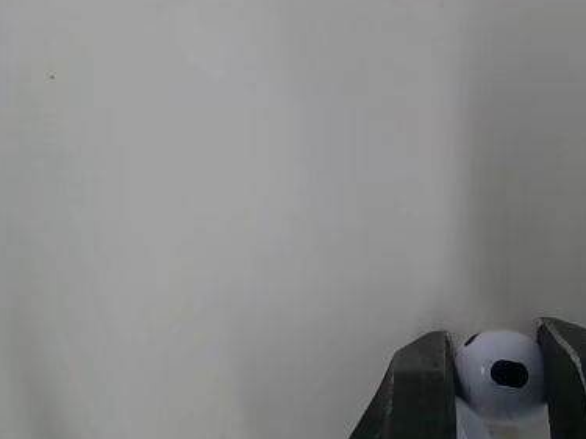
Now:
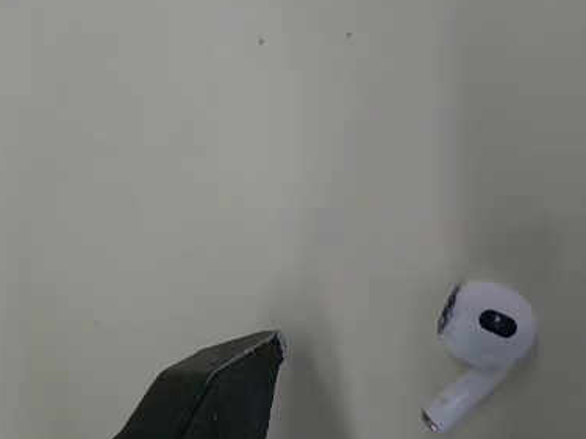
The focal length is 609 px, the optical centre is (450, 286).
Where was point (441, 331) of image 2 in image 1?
moved
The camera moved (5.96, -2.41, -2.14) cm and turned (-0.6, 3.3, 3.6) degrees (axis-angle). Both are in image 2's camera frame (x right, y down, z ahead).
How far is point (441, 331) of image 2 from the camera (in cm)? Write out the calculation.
Same point in image 1: it moved, so can't triangulate
Depth ≈ 10.8 cm
